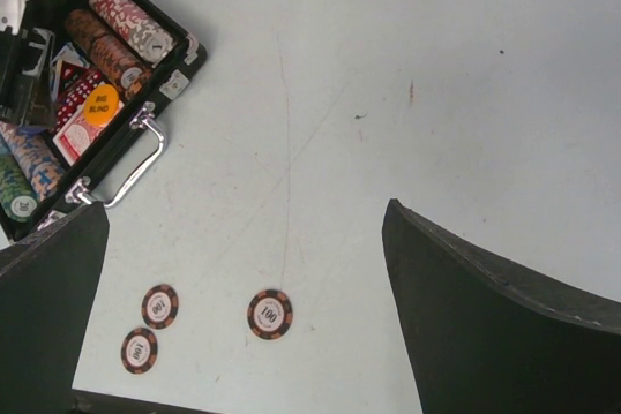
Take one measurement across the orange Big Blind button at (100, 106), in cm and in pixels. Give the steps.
Real size ≈ 4.7 cm
Endpoints: (90, 122), (114, 87)
Size in the image = √((114 − 90)² + (122 − 87)²) = 42 px
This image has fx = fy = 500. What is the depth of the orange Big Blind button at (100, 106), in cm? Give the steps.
Depth = focal length × real size ÷ size in the image = 500 × 4.7 ÷ 42 = 56.0 cm
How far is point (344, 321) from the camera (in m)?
0.38
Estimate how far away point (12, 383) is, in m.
0.09
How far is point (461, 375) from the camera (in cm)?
9.7
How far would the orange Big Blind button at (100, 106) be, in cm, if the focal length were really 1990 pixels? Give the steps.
Depth = focal length × real size ÷ size in the image = 1990 × 4.7 ÷ 42 = 222.7 cm
